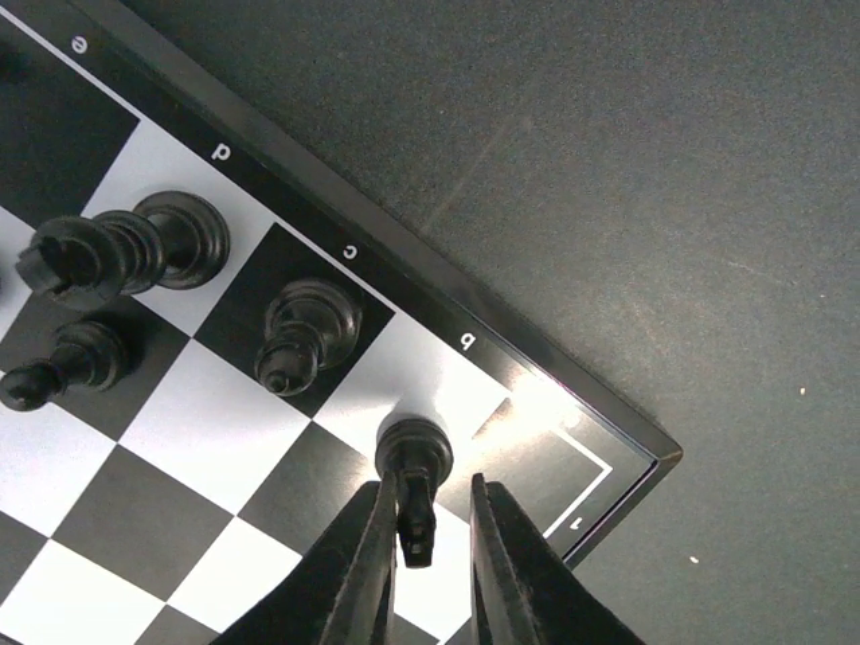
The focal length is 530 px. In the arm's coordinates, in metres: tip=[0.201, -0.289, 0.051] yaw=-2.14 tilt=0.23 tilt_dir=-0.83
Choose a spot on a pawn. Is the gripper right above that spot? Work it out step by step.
Pawn: at (69, 362)
Spot straight below the gripper: (435, 507)
Gap right in the image ≈ -0.071 m
Gap up in the image ≈ 0.025 m
Image right, in the arm's axes = (cos(yaw), sin(yaw)) = (cos(-2.14), sin(-2.14)) = (-0.539, -0.842)
Image up, in the arm's axes = (-sin(yaw), cos(yaw)) = (0.842, -0.539)
Move = gap right · image right + gap up · image up = -0.071 · (-0.539, -0.842) + 0.025 · (0.842, -0.539) = (0.059, 0.046) m
New position = tip + move = (0.201, -0.289) + (0.059, 0.046) = (0.260, -0.243) m
Distance to move = √(0.059² + 0.046²) = 0.075 m
Lined up (within 0.02 m)? 0.075 ≥ 0.02, so no
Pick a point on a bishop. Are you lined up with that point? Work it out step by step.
Bishop: at (307, 329)
Spot straight below the gripper: (435, 507)
Gap right in the image ≈ -0.022 m
Gap up in the image ≈ 0.033 m
Image right, in the arm's axes = (cos(yaw), sin(yaw)) = (cos(-2.14), sin(-2.14)) = (-0.539, -0.842)
Image up, in the arm's axes = (-sin(yaw), cos(yaw)) = (0.842, -0.539)
Move = gap right · image right + gap up · image up = -0.022 · (-0.539, -0.842) + 0.033 · (0.842, -0.539) = (0.040, 0.001) m
New position = tip + move = (0.201, -0.289) + (0.040, 0.001) = (0.241, -0.288) m
Distance to move = √(0.040² + 0.001²) = 0.040 m
Lined up (within 0.02 m)? 0.040 ≥ 0.02, so no
